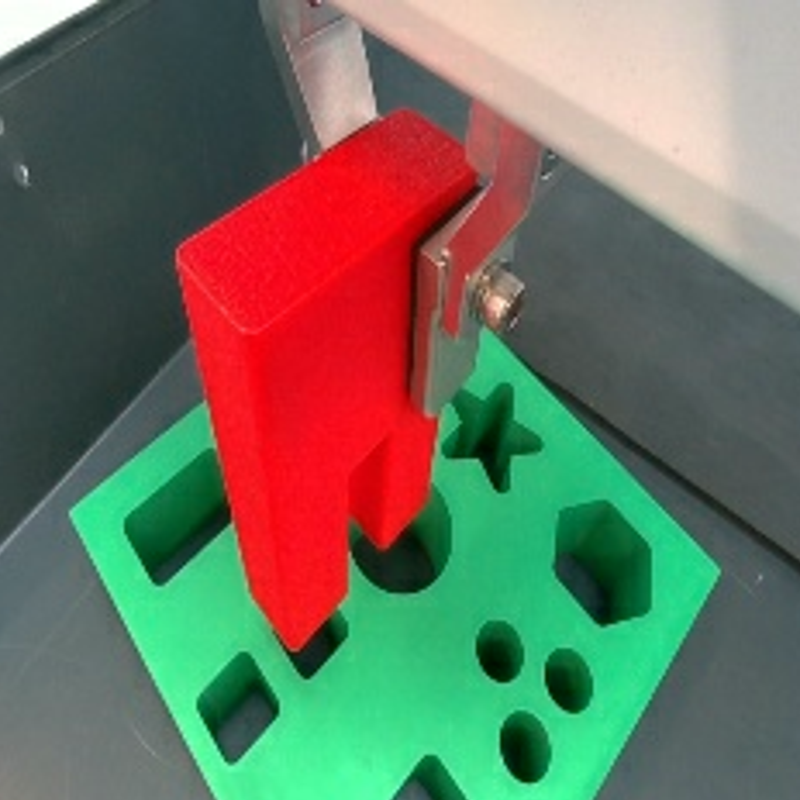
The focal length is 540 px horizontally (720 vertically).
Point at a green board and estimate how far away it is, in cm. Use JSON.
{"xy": [505, 656], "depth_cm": 26.0}
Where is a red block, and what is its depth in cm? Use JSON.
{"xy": [298, 298], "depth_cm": 10.4}
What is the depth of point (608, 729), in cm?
23.1
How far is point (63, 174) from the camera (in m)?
0.278
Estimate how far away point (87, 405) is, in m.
0.321
